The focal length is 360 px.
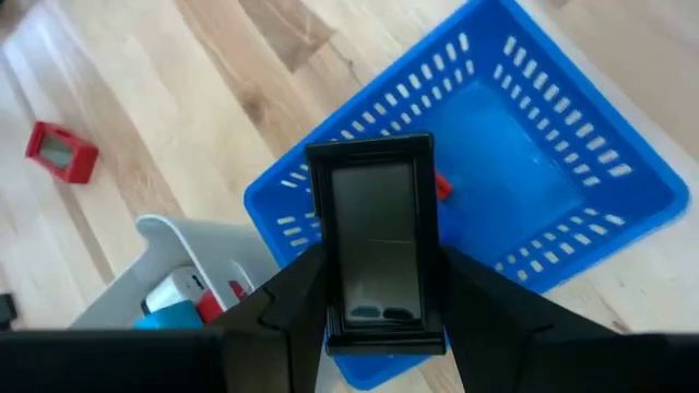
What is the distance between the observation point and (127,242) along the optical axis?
29.0 centimetres

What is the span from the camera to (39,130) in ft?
1.017

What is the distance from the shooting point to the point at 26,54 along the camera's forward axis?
1.131ft

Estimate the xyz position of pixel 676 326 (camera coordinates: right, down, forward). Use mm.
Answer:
(156, 61, 167)

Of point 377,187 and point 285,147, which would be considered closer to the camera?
point 377,187

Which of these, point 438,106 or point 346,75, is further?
point 346,75

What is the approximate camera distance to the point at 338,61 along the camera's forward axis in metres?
0.231

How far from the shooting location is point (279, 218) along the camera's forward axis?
188mm

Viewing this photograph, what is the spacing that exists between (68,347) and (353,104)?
14.5cm

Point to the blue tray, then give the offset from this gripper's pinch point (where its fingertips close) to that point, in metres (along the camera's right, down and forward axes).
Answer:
(546, 142), offset (0.091, -0.048, 0.072)

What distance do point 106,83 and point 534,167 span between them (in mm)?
342

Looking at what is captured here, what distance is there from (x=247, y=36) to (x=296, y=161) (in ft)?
0.443

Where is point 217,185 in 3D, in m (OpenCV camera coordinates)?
(-0.097, -0.010, 0.260)

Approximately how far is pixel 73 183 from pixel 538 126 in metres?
0.356

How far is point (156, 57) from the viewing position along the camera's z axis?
0.286 m

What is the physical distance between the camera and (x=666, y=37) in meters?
0.172

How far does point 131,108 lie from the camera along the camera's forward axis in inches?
11.54
